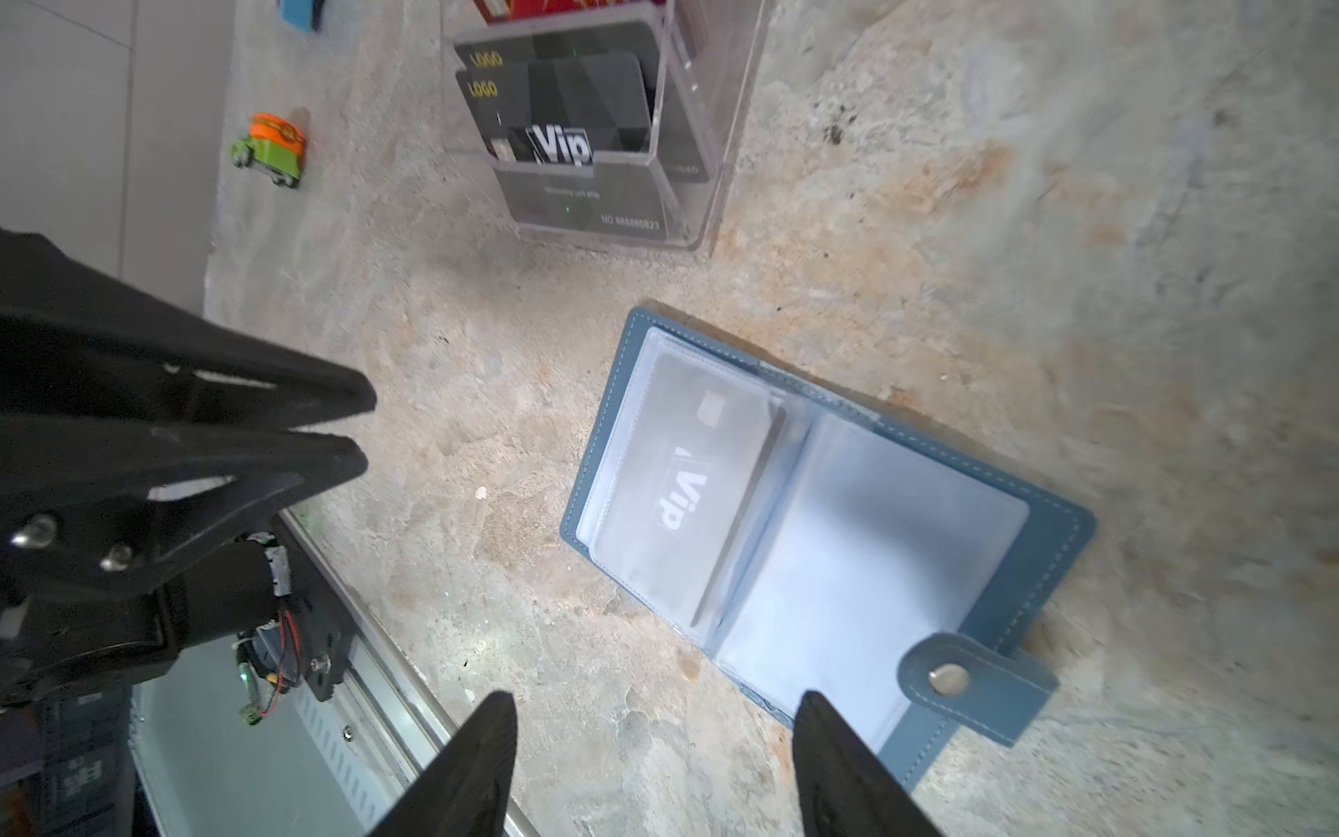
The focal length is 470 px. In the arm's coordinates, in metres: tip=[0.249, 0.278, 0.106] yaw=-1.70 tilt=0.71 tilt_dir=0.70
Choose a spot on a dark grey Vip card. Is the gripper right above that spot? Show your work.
Dark grey Vip card: at (565, 109)
Going straight down, the gripper lands at: (767, 602)
Offset right in the picture ≈ -0.060 m
Offset up in the picture ≈ 0.161 m
Picture right, in the arm's axes = (cos(yaw), sin(yaw)) = (cos(-1.70), sin(-1.70)) = (-0.129, -0.992)
Picture up, in the arm's axes = (-sin(yaw), cos(yaw)) = (0.992, -0.129)
Move = offset right · picture right + offset up · picture up = -0.060 · (-0.129, -0.992) + 0.161 · (0.992, -0.129) = (0.167, 0.039) m
Goal = tip + move = (0.249, 0.278) + (0.167, 0.039) = (0.416, 0.317) m
Length of the move = √(0.167² + 0.039²) = 0.171 m
Lined up (within 0.02 m)? 0.171 ≥ 0.02, so no
